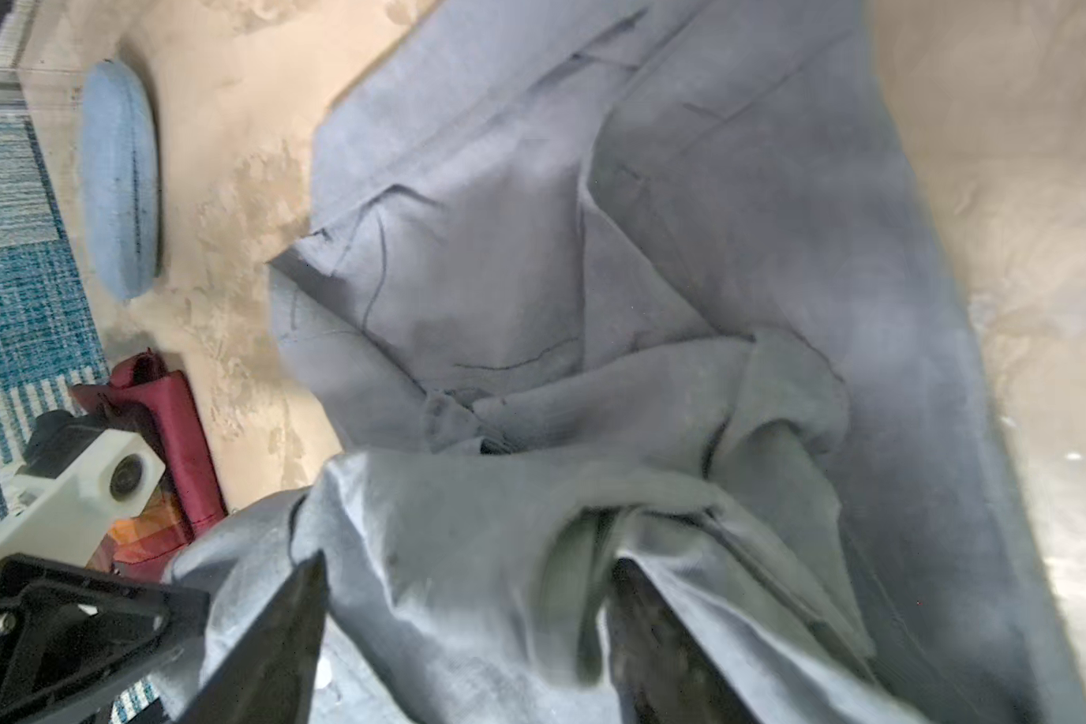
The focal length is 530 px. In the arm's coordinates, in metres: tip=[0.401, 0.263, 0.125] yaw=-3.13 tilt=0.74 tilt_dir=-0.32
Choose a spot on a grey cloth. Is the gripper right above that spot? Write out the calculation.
Grey cloth: pixel (624, 334)
Spot straight below the gripper: (671, 394)
Offset right in the picture ~ -0.009 m
Offset up in the picture ~ 0.022 m
Picture right, in the arm's axes = (cos(yaw), sin(yaw)) = (cos(-3.13), sin(-3.13)) = (-1.000, -0.012)
Picture up, in the arm's axes = (-sin(yaw), cos(yaw)) = (0.012, -1.000)
Move = offset right * picture right + offset up * picture up = -0.009 * (-1.000, -0.012) + 0.022 * (0.012, -1.000) = (0.009, -0.022) m
Target = tip + move = (0.401, 0.263) + (0.009, -0.022) = (0.410, 0.241) m
Distance to move = sqrt(0.009**2 + (-0.022)**2) = 0.024 m
Lined up (within 0.02 m)? 0.024 >= 0.02, so no
